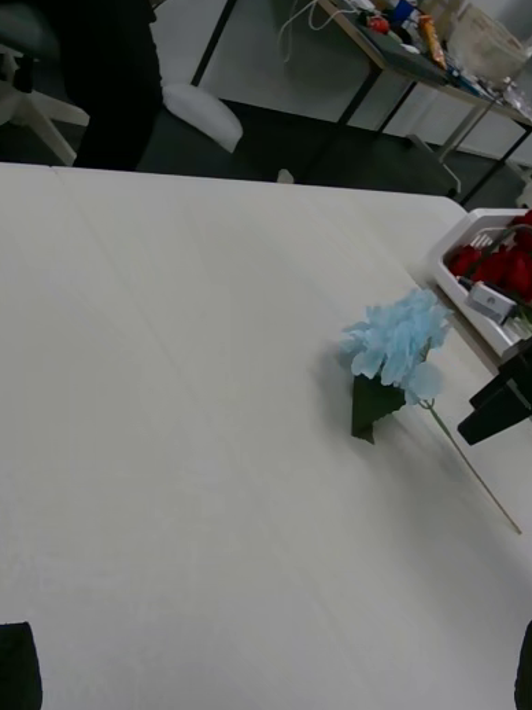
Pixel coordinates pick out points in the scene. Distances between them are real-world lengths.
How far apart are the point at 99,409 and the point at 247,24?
241.3 centimetres

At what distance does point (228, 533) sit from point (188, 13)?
2315mm

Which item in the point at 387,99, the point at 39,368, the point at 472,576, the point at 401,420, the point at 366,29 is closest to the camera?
the point at 39,368

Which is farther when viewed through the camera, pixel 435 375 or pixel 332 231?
pixel 332 231

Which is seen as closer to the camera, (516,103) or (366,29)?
(366,29)

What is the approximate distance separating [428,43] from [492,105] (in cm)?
44.3

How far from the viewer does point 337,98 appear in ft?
9.846

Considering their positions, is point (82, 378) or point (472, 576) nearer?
point (82, 378)

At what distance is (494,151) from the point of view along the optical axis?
4.294 m

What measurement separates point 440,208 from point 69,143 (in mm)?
1263

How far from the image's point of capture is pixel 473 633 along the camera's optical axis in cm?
43.4

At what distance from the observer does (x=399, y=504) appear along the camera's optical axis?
485mm

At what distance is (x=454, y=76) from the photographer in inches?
91.32

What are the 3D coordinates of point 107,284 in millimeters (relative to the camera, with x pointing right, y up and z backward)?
(-137, 60, -473)

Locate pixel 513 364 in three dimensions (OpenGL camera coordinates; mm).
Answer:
(213, -8, -455)

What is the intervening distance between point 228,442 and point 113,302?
155 mm

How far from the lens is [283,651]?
34.5 centimetres

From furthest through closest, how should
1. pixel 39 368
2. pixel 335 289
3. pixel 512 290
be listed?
pixel 512 290 > pixel 335 289 > pixel 39 368

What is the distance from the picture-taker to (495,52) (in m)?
2.589

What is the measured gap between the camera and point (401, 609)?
0.414 meters

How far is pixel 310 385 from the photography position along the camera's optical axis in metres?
0.527

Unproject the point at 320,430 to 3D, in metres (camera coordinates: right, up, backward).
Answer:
(0.050, -0.070, -0.494)

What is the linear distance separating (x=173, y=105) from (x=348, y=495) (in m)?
2.238
